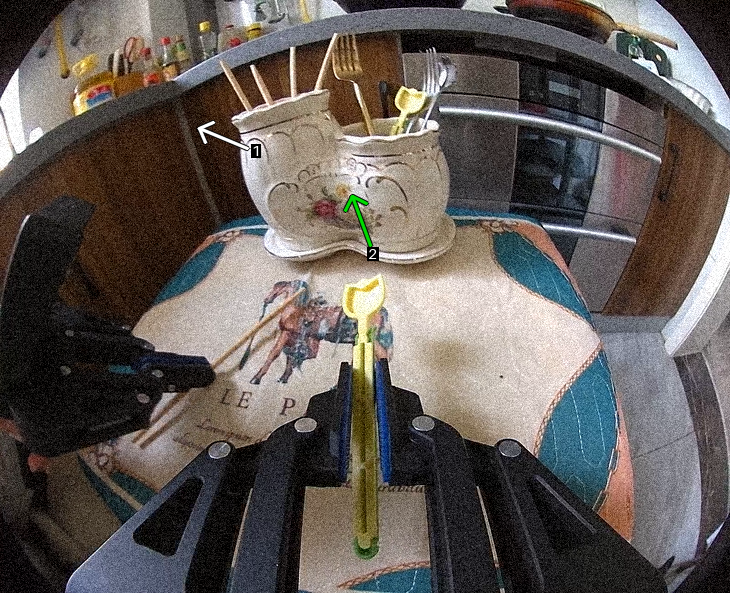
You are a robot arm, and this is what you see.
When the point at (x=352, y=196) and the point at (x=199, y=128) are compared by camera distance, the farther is the point at (x=199, y=128).
